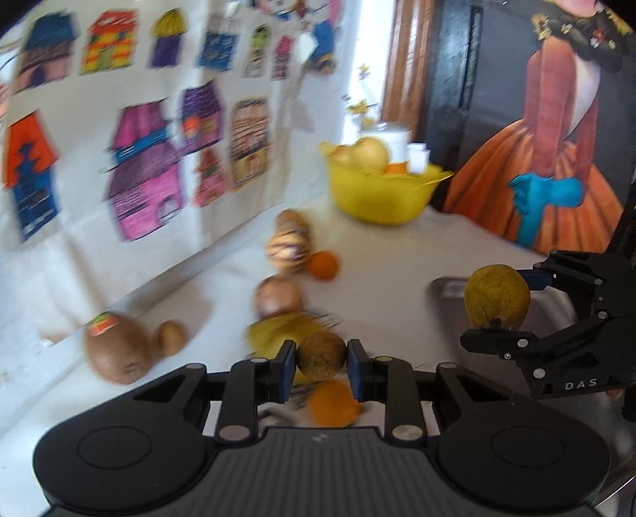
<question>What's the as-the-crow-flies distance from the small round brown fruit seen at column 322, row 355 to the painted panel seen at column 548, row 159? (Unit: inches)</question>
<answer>33.0 inches</answer>
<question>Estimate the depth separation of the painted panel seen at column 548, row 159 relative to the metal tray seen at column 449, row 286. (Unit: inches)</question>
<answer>9.7 inches</answer>
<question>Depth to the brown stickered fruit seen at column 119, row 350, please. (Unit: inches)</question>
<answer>6.4 inches</answer>
